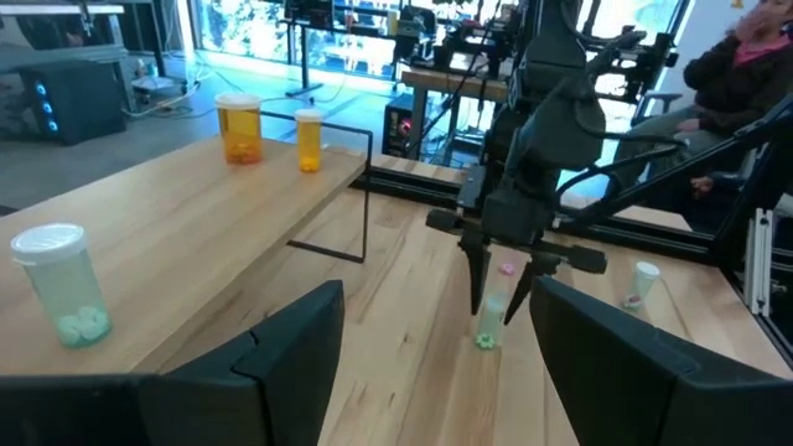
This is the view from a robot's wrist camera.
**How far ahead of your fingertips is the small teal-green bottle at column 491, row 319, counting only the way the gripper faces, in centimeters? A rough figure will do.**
approximately 28 centimeters

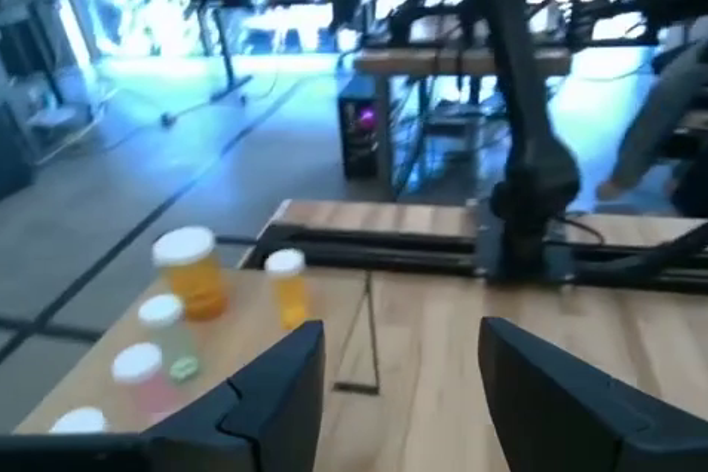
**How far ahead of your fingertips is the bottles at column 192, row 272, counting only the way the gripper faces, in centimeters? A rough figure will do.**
approximately 24 centimeters

